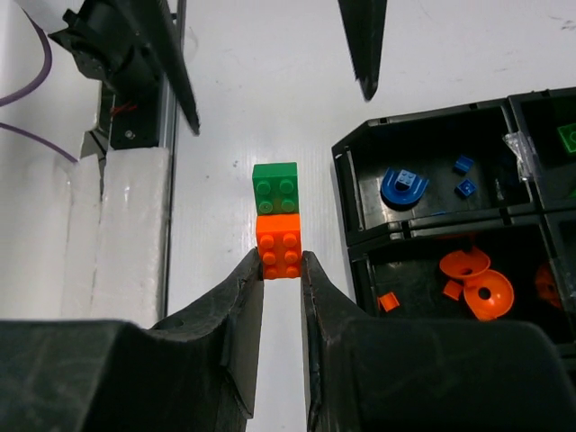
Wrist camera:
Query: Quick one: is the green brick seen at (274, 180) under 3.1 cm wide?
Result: yes
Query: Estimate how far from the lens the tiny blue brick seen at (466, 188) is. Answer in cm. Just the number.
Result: 39.9
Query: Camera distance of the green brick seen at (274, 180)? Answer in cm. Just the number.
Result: 12.7
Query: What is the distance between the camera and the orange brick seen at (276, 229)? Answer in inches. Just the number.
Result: 5.0
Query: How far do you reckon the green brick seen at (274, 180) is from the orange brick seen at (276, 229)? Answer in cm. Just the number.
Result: 1.8
